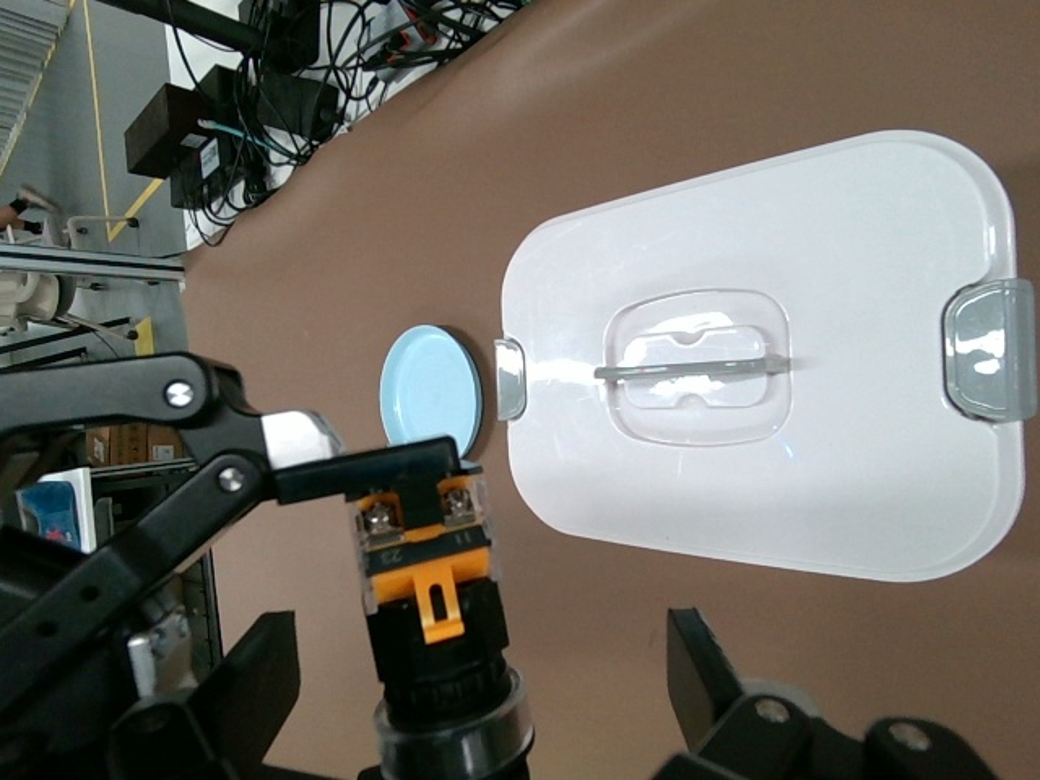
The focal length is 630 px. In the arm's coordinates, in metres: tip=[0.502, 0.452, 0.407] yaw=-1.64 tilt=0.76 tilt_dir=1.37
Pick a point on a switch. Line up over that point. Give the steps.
Switch: at (428, 603)
Spot straight below the gripper: (482, 621)
Error right in the picture ≈ 0.010 m, after correcting for the viewing angle (in raw pixels, the point is left of the landing spot)
Error up in the picture ≈ 0.015 m
Picture right, in the arm's axes = (cos(yaw), sin(yaw)) = (cos(-1.64), sin(-1.64)) = (-0.069, -0.998)
Picture up, in the arm's axes = (-sin(yaw), cos(yaw)) = (0.998, -0.069)
Move = error right × picture right + error up × picture up = 0.010 × (-0.069, -0.998) + 0.015 × (0.998, -0.069) = (0.014, -0.011) m
New position = tip + move = (0.502, 0.452) + (0.014, -0.011) = (0.516, 0.441) m
Length of the move = √(0.014² + (-0.011)²) = 0.018 m
Lined up before moving (within 0.02 m)? 0.018 < 0.02, so yes
